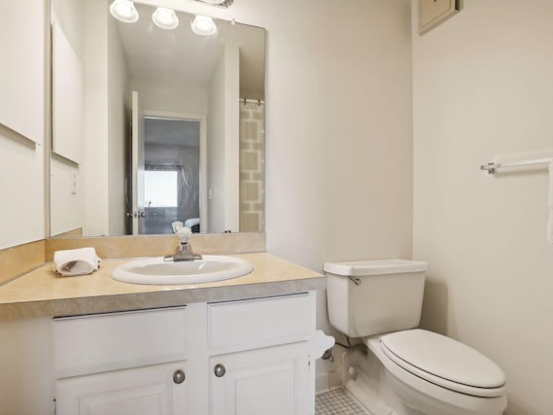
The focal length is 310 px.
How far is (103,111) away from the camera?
1254mm

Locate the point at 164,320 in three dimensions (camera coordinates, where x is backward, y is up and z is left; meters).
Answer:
(-0.82, -0.31, 0.31)

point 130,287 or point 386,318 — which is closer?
point 130,287

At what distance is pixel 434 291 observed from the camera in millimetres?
1773

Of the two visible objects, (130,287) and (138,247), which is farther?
(138,247)

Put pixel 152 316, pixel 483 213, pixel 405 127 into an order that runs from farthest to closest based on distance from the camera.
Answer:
pixel 405 127 > pixel 483 213 > pixel 152 316

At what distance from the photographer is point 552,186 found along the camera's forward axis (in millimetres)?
1178

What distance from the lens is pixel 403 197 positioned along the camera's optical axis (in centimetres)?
187

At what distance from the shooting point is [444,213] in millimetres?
1708

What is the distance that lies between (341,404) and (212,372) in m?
1.04

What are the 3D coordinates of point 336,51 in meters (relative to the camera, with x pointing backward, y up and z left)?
(-1.70, 0.86, -0.33)

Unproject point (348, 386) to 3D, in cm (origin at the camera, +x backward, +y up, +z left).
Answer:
(-170, -99, -39)

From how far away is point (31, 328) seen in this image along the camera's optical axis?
727mm

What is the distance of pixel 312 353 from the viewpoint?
1014 millimetres

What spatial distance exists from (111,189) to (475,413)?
159 cm

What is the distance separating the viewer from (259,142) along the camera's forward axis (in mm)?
1545

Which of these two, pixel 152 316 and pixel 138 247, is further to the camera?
pixel 138 247

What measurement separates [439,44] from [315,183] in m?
1.04

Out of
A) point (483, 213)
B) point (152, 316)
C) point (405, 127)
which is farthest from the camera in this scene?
point (405, 127)

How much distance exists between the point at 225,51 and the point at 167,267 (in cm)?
105

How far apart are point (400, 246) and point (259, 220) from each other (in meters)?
0.91

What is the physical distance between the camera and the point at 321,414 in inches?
60.0

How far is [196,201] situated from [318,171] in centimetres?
67
